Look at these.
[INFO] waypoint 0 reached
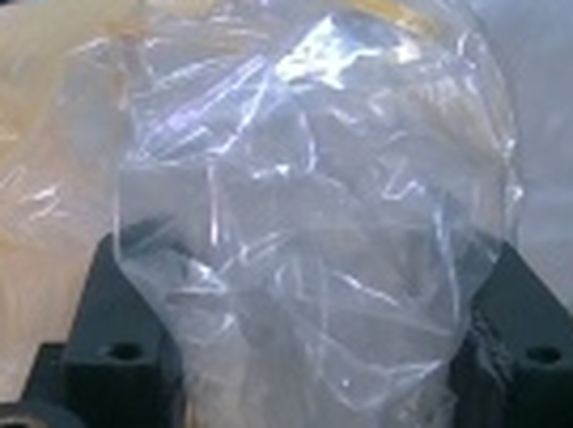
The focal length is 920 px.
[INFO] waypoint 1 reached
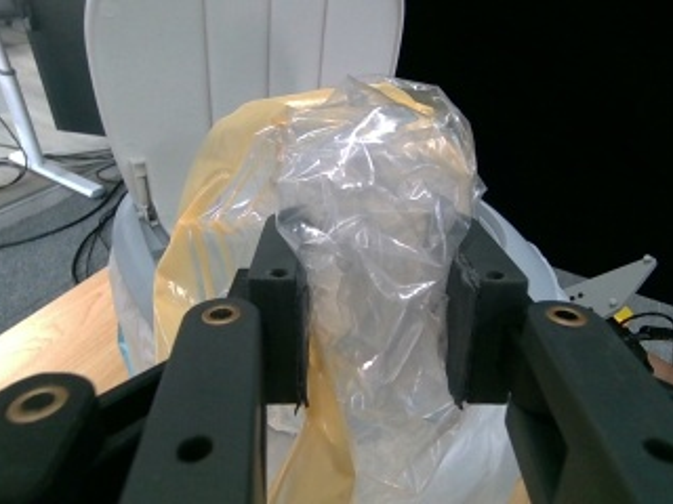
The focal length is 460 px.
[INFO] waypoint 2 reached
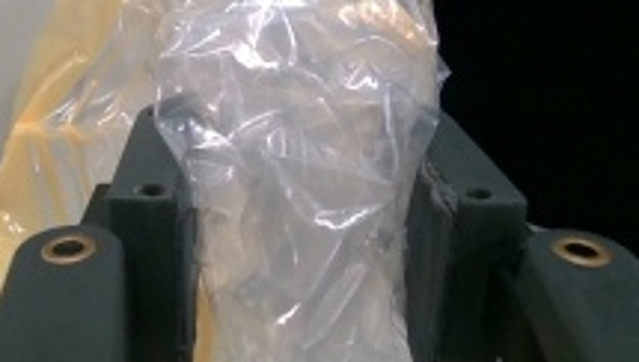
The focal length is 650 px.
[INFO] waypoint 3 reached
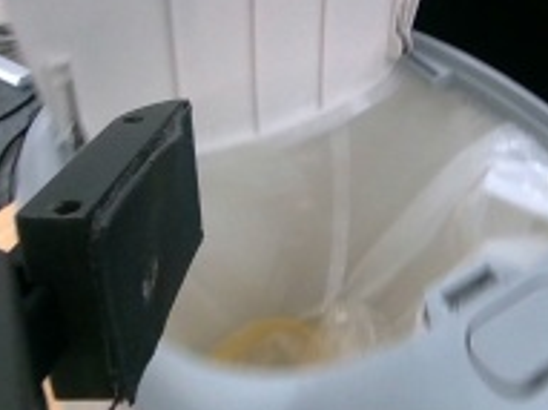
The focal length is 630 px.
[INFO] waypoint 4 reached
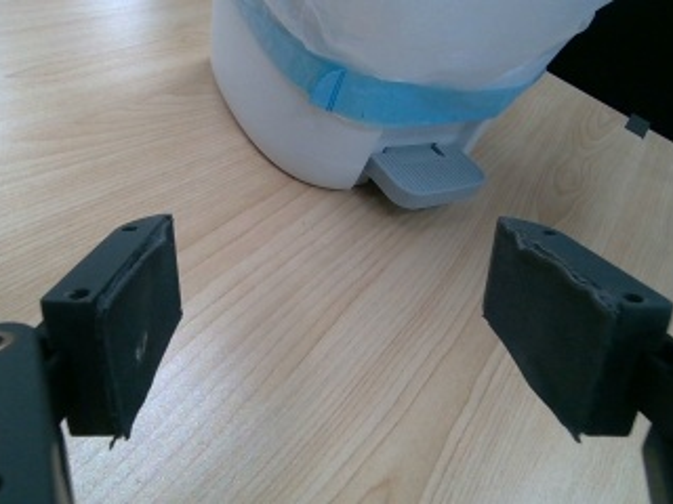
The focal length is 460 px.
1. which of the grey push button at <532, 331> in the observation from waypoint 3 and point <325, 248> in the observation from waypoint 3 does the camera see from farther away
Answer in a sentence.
Between the grey push button at <532, 331> in the observation from waypoint 3 and point <325, 248> in the observation from waypoint 3, the more distant from the lens is point <325, 248> in the observation from waypoint 3.
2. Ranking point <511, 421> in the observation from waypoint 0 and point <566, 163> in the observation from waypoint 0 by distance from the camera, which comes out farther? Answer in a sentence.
Between point <511, 421> in the observation from waypoint 0 and point <566, 163> in the observation from waypoint 0, the more distant from the lens is point <566, 163> in the observation from waypoint 0.
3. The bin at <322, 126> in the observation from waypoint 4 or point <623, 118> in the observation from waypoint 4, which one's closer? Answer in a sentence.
Of point <623, 118> in the observation from waypoint 4 and the bin at <322, 126> in the observation from waypoint 4, the shallower in depth is the bin at <322, 126> in the observation from waypoint 4.
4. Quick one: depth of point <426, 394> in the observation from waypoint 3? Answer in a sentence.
The z-distance from the camera to point <426, 394> in the observation from waypoint 3 is 149 mm.
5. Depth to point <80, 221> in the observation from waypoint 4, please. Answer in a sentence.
The z-distance from the camera to point <80, 221> in the observation from waypoint 4 is 204 mm.
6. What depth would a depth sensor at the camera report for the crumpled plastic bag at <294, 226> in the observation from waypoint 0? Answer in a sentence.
In camera coordinates, the crumpled plastic bag at <294, 226> in the observation from waypoint 0 has a depth of 98 mm.
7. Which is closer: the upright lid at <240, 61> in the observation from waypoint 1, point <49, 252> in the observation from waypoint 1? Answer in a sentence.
Between the upright lid at <240, 61> in the observation from waypoint 1 and point <49, 252> in the observation from waypoint 1, the lens is nearest to the upright lid at <240, 61> in the observation from waypoint 1.
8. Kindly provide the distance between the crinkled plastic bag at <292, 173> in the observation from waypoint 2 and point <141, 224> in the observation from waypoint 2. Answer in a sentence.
Measured in 3D, the distance from the crinkled plastic bag at <292, 173> in the observation from waypoint 2 to point <141, 224> in the observation from waypoint 2 is 24 mm.
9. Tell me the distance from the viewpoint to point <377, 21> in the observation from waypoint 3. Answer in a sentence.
The camera sees point <377, 21> in the observation from waypoint 3 at a depth of 264 mm.
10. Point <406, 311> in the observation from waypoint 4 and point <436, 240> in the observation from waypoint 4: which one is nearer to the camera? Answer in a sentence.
Of the two, point <406, 311> in the observation from waypoint 4 and point <436, 240> in the observation from waypoint 4, the one nearest the camera is point <406, 311> in the observation from waypoint 4.
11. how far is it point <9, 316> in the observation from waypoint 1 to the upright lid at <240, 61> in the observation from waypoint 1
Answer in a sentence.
Point <9, 316> in the observation from waypoint 1 and the upright lid at <240, 61> in the observation from waypoint 1 sit about 1372 mm from each other.
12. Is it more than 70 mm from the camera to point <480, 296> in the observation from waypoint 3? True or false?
True
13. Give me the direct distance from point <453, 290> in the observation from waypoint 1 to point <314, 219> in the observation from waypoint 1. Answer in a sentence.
The distance of point <453, 290> in the observation from waypoint 1 from point <314, 219> in the observation from waypoint 1 is about 33 mm.
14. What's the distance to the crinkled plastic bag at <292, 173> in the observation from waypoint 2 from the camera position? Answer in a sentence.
Relative to the camera, the crinkled plastic bag at <292, 173> in the observation from waypoint 2 sits at a depth of 94 mm.
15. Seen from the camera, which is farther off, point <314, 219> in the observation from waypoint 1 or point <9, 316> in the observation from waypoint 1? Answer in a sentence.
Of point <314, 219> in the observation from waypoint 1 and point <9, 316> in the observation from waypoint 1, the more remote from the camera is point <9, 316> in the observation from waypoint 1.
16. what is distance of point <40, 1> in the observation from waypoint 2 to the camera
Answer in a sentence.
By my estimate, point <40, 1> in the observation from waypoint 2 is 156 mm from the camera.
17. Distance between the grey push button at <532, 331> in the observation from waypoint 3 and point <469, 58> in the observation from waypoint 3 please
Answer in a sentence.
The real-world distance between the grey push button at <532, 331> in the observation from waypoint 3 and point <469, 58> in the observation from waypoint 3 is approximately 141 mm.
